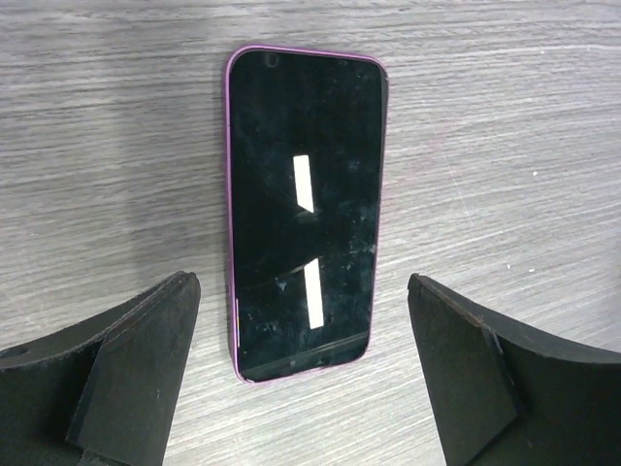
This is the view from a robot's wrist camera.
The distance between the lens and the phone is 15.5 cm.
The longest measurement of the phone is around 14.5 cm.
